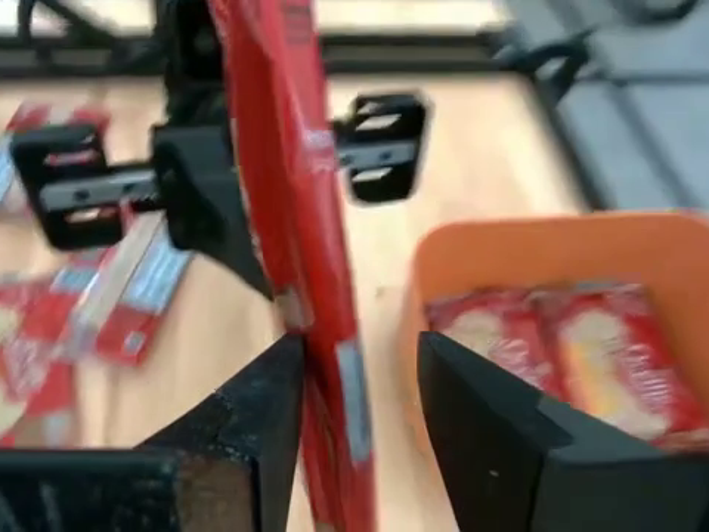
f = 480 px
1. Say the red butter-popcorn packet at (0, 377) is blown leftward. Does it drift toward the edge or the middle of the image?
the edge
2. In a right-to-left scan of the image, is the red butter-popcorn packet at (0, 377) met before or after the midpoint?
after
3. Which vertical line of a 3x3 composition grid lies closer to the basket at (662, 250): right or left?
right
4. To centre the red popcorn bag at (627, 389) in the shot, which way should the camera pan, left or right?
right
